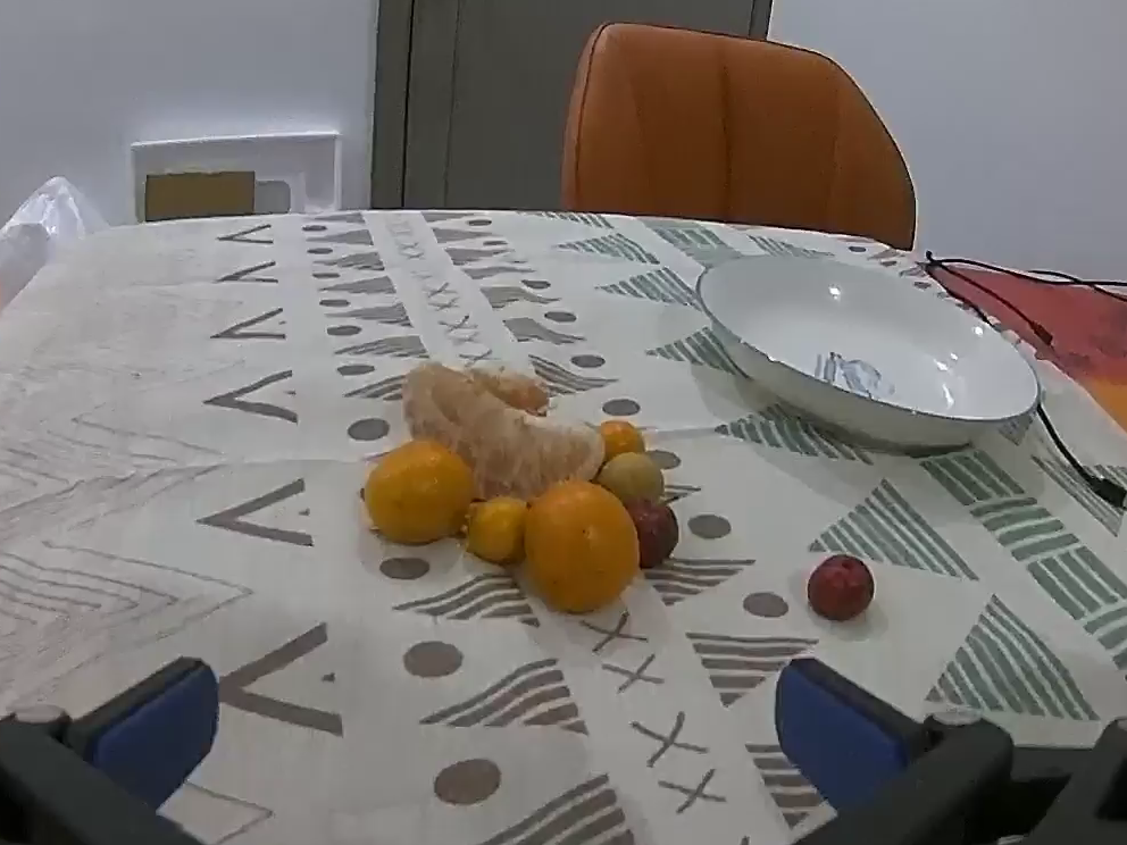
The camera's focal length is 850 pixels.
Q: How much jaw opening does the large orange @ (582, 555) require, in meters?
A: 0.039 m
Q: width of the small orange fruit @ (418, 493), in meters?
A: 0.040 m
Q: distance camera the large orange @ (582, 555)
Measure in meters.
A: 0.277 m
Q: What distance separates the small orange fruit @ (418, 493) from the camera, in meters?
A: 0.301 m
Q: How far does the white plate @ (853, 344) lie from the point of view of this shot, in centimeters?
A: 49.1 cm
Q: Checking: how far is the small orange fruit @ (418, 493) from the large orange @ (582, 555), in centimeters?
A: 6.4 cm
